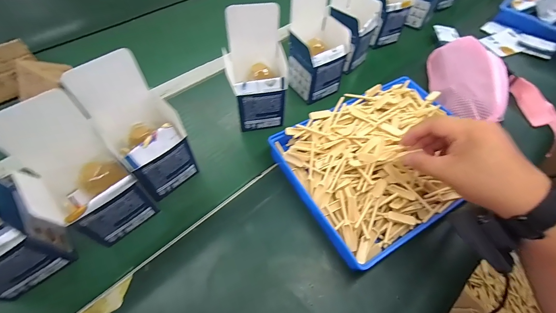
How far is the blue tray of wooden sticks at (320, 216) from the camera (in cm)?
42.2
